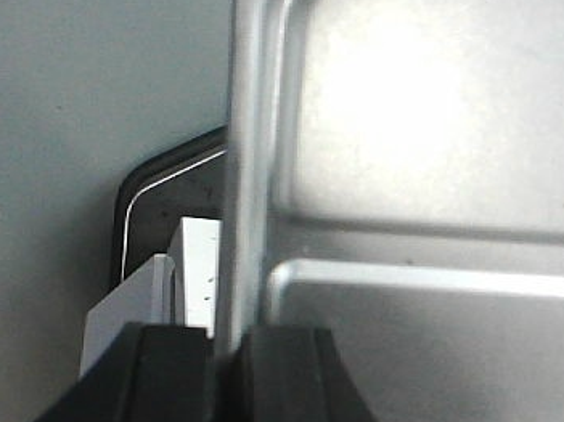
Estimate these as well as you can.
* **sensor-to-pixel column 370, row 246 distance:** 120 mm
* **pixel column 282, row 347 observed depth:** 104 mm
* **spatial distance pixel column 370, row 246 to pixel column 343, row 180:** 11 mm
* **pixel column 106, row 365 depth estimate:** 101 mm
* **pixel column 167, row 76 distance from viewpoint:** 932 mm
